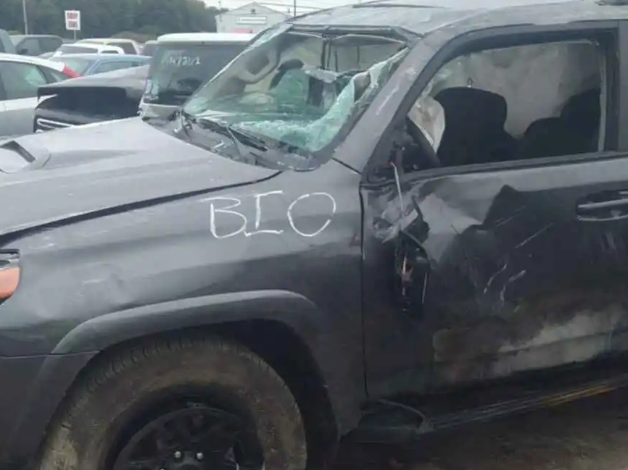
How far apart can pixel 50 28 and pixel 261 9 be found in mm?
24049

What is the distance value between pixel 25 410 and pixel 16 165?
3.58ft

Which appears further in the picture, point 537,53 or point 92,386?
point 537,53

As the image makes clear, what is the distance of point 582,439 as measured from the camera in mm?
4763

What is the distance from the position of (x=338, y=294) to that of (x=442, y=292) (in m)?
0.40

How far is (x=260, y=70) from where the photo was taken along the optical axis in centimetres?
469

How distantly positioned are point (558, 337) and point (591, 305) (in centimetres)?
18

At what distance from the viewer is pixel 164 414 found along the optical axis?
11.3ft

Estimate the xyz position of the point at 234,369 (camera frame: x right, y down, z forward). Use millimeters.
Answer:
(-260, 446, 3485)

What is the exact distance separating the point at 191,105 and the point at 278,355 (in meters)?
1.53

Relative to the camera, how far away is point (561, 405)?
4.96m

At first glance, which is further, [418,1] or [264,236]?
[418,1]

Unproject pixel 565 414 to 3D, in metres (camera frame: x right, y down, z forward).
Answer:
(1.23, 0.88, 5.06)

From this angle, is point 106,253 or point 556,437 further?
point 556,437

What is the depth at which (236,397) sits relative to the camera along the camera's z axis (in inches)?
138

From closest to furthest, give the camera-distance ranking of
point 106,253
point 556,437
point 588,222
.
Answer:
point 106,253
point 588,222
point 556,437

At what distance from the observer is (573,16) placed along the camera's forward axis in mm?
4142

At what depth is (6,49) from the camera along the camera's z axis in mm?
17345

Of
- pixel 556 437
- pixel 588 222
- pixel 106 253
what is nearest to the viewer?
pixel 106 253

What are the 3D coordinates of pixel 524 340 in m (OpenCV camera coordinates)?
(0.79, 0.40, 3.91)

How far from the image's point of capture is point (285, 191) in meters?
3.58

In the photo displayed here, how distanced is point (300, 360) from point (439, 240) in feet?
2.11

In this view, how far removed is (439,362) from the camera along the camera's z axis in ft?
12.4
